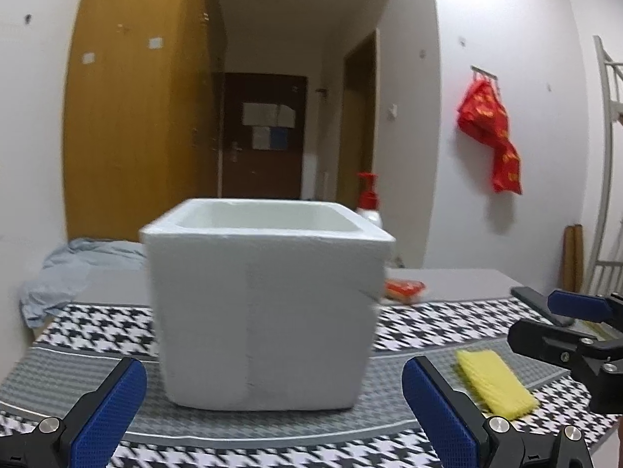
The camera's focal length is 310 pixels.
Seen from the wrist camera, is moving the yellow sponge toward the white foam box at (266, 300) a move to the right or to the left? -> Left
Which way in the image, up or down, should the robot move the yellow sponge to put it at the white foam box at (266, 300)? -> Up
From this view, does the white foam box at (266, 300) appear narrower than 100 mm? (Y/N) -> N
